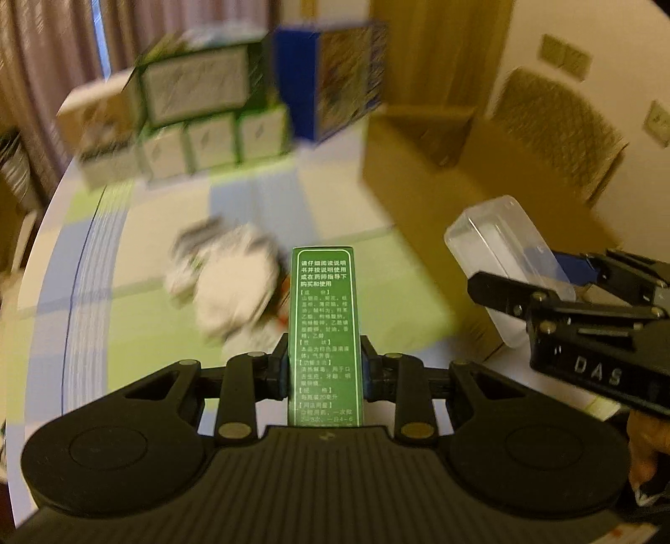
Q1. I need to know: is the spot at pixel (272, 196) nearer the camera than the spot at pixel (569, 227) is? True or false?
A1. False.

Q2. I need to know: is the spot at pixel (179, 342) nearer the camera than the spot at pixel (568, 109) is? True or false?
A2. True.

Q3. I need to know: is the spot at pixel (527, 170) nearer the camera than the spot at pixel (104, 183) is? True or false?
A3. True.

Q4. How far do you reckon the spot at pixel (179, 342) is from the spot at pixel (527, 170)?
A4. Roughly 0.530 m.

